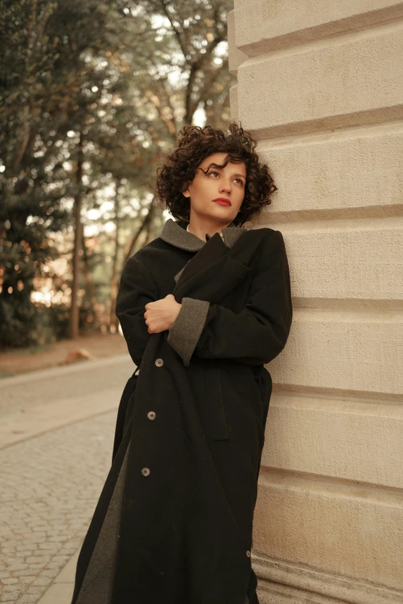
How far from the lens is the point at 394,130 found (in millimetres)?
2482

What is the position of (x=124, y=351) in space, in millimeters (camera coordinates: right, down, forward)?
(-2259, 1453, 18469)

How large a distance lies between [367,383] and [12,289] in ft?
47.6

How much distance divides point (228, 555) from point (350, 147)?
5.41 feet

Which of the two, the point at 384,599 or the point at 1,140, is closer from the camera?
the point at 384,599

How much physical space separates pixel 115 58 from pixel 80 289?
8.12 metres

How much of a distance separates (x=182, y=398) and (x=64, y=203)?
15498mm

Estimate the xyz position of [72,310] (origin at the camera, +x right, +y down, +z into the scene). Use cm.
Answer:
(-407, 27, 1989)

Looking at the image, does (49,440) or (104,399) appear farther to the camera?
(104,399)

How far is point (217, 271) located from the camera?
95.3 inches

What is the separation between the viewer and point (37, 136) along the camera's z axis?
15.5m

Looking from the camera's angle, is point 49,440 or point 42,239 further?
point 42,239

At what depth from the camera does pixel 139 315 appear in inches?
96.4

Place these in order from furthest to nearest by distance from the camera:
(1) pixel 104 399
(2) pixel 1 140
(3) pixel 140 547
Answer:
(2) pixel 1 140 > (1) pixel 104 399 > (3) pixel 140 547

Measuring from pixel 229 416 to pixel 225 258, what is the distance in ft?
1.99

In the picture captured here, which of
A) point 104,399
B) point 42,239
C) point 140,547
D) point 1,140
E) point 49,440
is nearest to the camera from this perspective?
point 140,547

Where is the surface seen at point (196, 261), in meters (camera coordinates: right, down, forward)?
(-0.02, -0.16, 2.44)

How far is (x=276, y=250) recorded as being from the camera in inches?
100

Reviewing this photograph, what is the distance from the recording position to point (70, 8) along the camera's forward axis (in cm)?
1386

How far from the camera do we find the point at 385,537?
251 cm

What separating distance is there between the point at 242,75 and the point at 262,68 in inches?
3.9

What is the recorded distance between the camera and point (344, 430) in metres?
2.60

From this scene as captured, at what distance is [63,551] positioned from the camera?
153 inches
